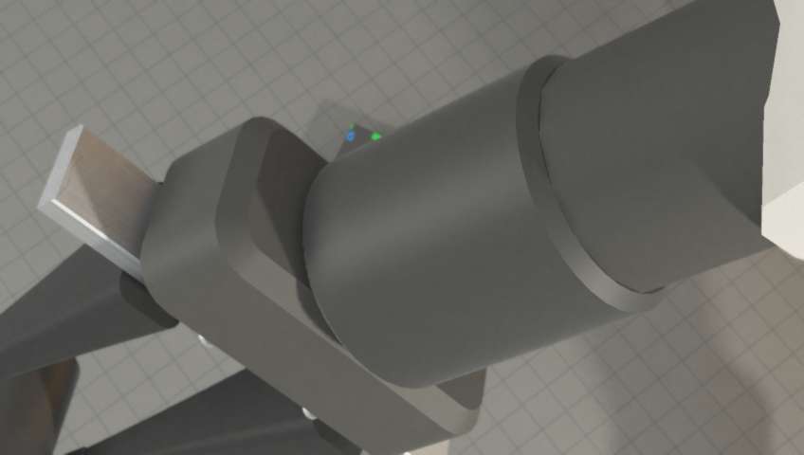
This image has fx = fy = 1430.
Depth to the surface at (x=167, y=283), please. Answer in a sentence.
It's about 0.303 m away.
The surface at (x=762, y=63) is how far from the camera? Tell me briefly.
About 0.242 m.
closer to camera: the surface at (x=556, y=268) or the surface at (x=528, y=419)? Answer in a sentence.
The surface at (x=556, y=268) is closer.
So how far away from us is the surface at (x=209, y=124) in this picture? Tell me briefly.
Around 0.828 m.
How far apart are the surface at (x=556, y=268) and the surface at (x=762, y=63) in real space, point to point? Tell me briefly.
About 0.055 m, straight-line.
Distance of the surface at (x=125, y=295) from the lens? Answer in a sentence.
I'd estimate 0.316 m.
what depth is the surface at (x=761, y=383) at
Answer in a sentence.
The camera is 0.779 m from the surface at (x=761, y=383).
